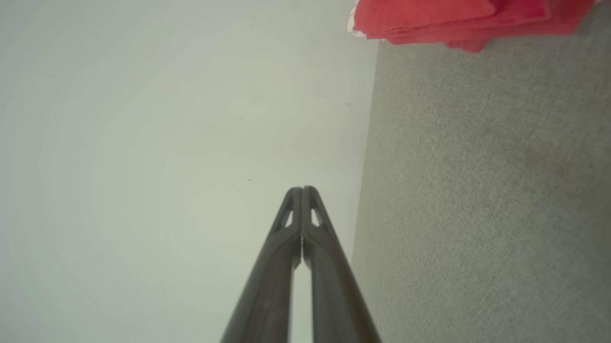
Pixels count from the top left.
**Question:** Give me the depth of the point at <187, 1>.
[A] 46.0 centimeters
[B] 67.2 centimeters
**Answer:** [A] 46.0 centimeters

**Question:** The point at <496, 116> is how far from the camera?
[A] 7.3 centimeters
[B] 15.5 centimeters
[C] 33.2 centimeters
**Answer:** [B] 15.5 centimeters

**Question:** What depth does the camera see the point at <233, 193> at?
[A] 35.4 centimeters
[B] 20.4 centimeters
[C] 11.8 centimeters
[D] 61.3 centimeters
**Answer:** [D] 61.3 centimeters

**Question:** From the camera's point of view, is the point at <122, 321> or the point at <41, 139> farther away?
[A] the point at <41, 139>
[B] the point at <122, 321>
**Answer:** [B] the point at <122, 321>

